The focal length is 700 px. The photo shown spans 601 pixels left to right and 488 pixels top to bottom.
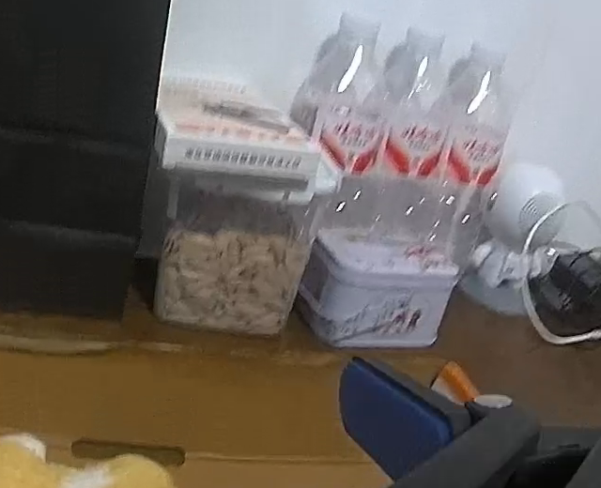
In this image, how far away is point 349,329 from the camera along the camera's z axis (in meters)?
0.514

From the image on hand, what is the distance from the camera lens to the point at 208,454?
0.365m

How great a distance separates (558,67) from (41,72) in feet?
1.604

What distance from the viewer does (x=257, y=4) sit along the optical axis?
53.8 centimetres

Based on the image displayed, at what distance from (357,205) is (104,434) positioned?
302 mm

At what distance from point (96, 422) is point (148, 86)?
0.206m

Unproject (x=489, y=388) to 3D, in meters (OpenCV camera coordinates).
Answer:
(0.146, 0.108, 0.511)

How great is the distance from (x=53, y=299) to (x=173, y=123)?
0.149m

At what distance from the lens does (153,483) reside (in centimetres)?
25.9

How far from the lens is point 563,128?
2.223ft

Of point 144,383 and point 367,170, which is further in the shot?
point 367,170

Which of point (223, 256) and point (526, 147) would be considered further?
point (526, 147)

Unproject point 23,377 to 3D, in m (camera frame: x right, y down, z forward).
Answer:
(-0.132, 0.067, 0.318)

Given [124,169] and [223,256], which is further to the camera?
[223,256]

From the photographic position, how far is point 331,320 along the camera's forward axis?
511 millimetres

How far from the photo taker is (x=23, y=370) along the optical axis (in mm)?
316

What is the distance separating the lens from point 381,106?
0.566m

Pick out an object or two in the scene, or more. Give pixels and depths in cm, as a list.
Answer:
- tin [382, 294]: 51.3 cm
- open cardboard box [124, 397]: 33.6 cm
